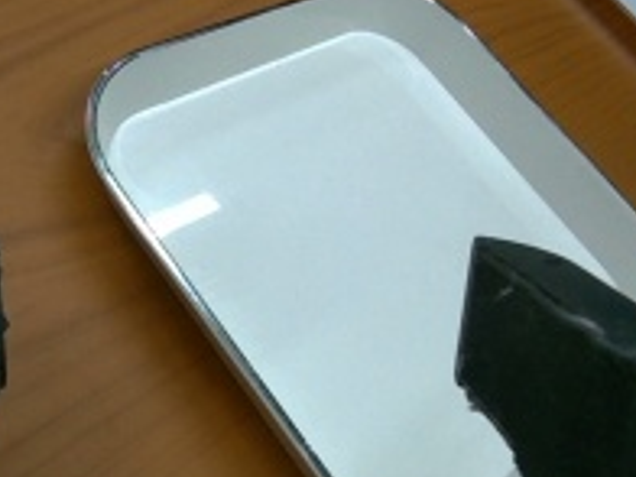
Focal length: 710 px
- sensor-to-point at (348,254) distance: 21 centimeters.
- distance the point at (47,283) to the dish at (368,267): 9 centimeters.
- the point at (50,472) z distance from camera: 14 centimeters.
